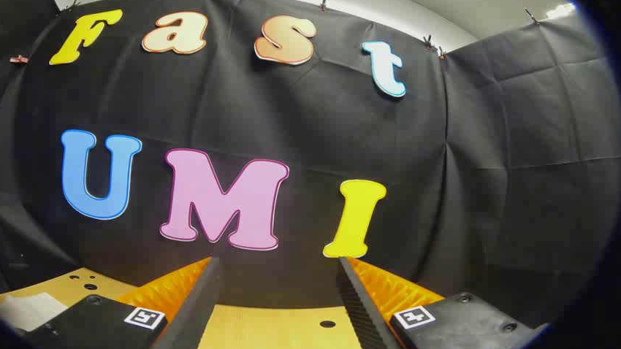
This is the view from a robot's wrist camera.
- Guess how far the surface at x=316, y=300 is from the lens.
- 79.6 centimeters
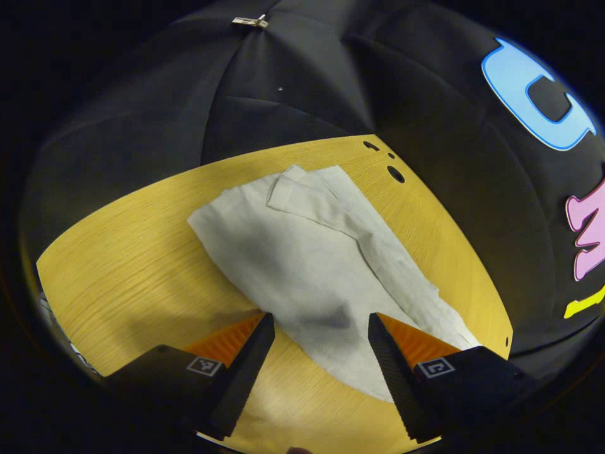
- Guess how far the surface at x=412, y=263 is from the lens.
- 24.6 centimeters
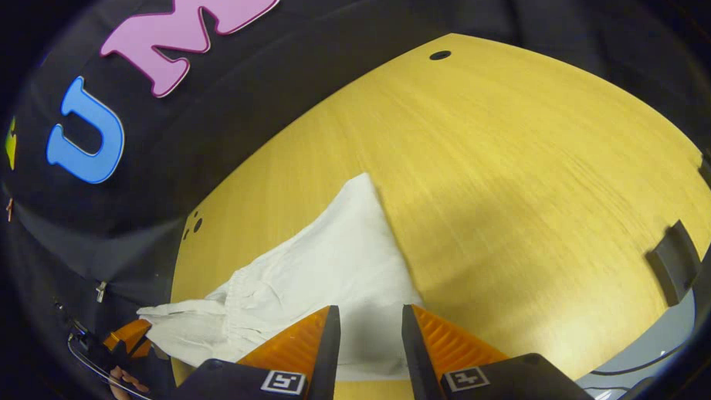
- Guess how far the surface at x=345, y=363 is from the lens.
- 18.7 centimeters
